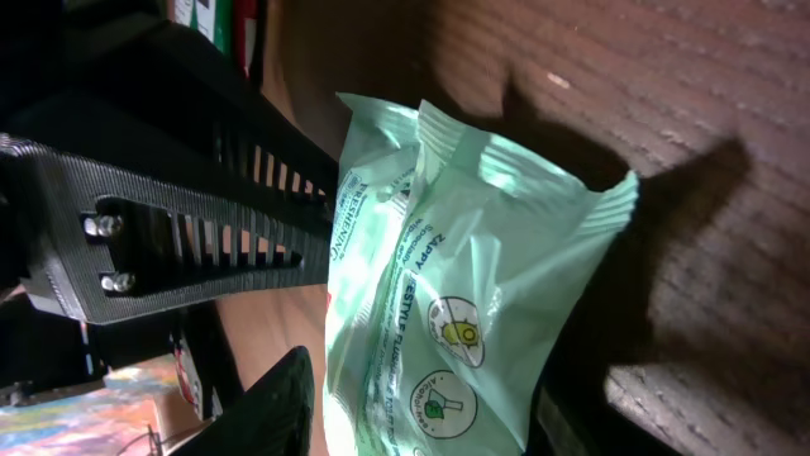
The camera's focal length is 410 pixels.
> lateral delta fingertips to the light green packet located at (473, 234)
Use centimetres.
1.4 right
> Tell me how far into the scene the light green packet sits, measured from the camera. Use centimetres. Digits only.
7.5
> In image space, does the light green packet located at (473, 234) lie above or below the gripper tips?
above
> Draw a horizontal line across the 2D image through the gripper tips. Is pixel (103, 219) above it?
yes
